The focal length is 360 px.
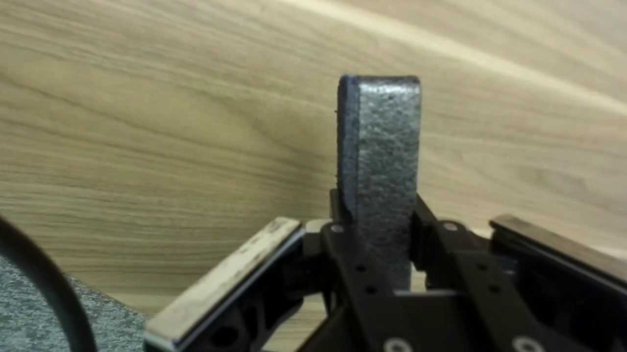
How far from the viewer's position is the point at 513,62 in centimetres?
31.5

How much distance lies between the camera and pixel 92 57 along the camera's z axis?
0.231m

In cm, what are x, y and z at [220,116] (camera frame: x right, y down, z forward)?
(-7.0, -4.5, 26.4)

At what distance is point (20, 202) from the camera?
256 mm

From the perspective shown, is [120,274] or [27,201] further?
[120,274]

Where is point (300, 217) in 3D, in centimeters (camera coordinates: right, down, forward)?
(-1.3, 3.5, 31.4)

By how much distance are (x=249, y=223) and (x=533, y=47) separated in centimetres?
28.9

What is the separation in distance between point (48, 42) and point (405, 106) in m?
0.224

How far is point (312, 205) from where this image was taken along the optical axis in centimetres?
31.2

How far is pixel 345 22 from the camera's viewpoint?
26.3 cm

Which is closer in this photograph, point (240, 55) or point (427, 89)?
point (240, 55)

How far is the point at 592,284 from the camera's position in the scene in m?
0.097

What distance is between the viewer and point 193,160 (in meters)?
0.272

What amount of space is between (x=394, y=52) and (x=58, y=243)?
297 mm

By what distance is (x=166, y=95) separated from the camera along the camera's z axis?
0.820 feet

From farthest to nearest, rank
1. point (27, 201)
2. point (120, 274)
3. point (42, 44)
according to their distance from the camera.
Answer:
point (120, 274), point (27, 201), point (42, 44)

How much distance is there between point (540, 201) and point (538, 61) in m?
0.152

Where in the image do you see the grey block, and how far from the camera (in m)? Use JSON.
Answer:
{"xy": [387, 147], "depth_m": 0.142}
